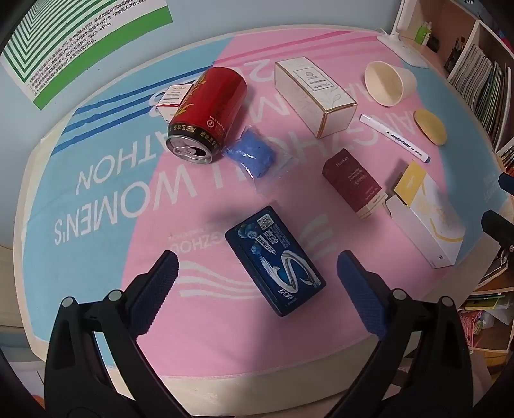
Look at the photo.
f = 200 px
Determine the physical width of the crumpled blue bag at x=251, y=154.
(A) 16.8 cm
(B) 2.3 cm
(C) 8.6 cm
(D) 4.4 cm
D
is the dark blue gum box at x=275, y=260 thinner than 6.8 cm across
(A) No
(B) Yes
B
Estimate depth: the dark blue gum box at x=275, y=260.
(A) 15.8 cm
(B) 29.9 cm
A
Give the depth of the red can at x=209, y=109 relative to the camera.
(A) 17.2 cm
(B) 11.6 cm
A
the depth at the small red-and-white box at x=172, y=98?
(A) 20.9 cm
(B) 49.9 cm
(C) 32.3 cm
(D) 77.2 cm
A
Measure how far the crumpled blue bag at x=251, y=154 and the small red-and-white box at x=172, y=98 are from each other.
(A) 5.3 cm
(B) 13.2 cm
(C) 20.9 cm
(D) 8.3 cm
B
